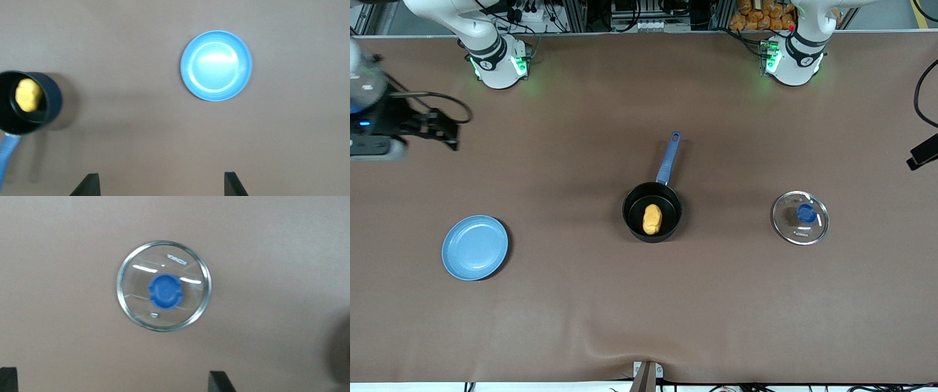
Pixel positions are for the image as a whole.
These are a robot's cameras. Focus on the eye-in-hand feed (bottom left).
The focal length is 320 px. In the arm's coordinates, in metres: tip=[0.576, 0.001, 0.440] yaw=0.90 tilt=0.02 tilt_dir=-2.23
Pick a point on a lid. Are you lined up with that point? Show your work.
Lid: at (164, 285)
Going straight down, the gripper lands at: (134, 279)
Offset right in the image: about 0.052 m
Offset up in the image: about -0.005 m
Image right, in the arm's axes = (cos(yaw), sin(yaw)) = (cos(0.90), sin(0.90)) = (0.622, 0.783)
Image up, in the arm's axes = (-sin(yaw), cos(yaw)) = (-0.783, 0.622)
Move = offset right * image right + offset up * image up = 0.052 * (0.622, 0.783) + (-0.005) * (-0.783, 0.622) = (0.036, 0.038) m
New position = tip + move = (0.576, 0.001) + (0.036, 0.038) = (0.612, 0.039) m
Length of the move = sqrt(0.036^2 + 0.038^2) = 0.052 m
Lined up (within 0.02 m)? 0.052 >= 0.02, so no
